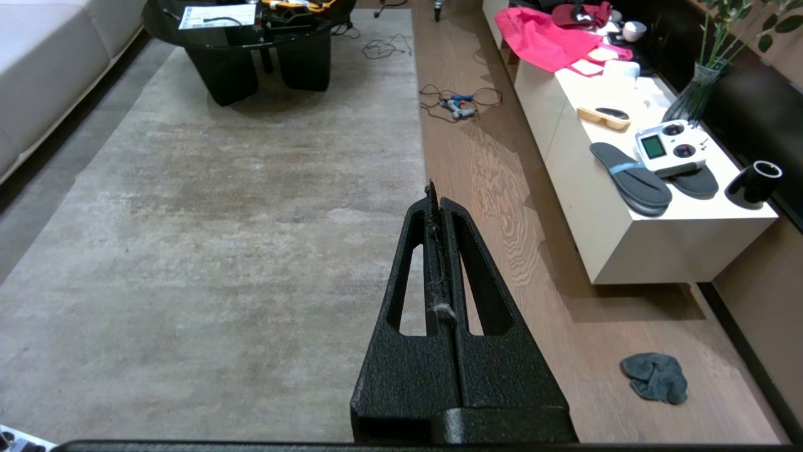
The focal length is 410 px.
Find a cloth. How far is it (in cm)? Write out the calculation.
Position in the image: (659, 383)
Endpoints: (650, 399), (659, 353)
Size in the image = √((659 − 650)² + (399 − 353)²) = 47 px
Physical size ≈ 12.7 cm
Depth = focal length × physical size ÷ size in the image = 410 × 12.7 ÷ 47 = 110.8 cm
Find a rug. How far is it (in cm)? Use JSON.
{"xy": [193, 287], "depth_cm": 130.4}
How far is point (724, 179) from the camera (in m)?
1.09
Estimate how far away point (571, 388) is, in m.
1.12
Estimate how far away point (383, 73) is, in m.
2.18
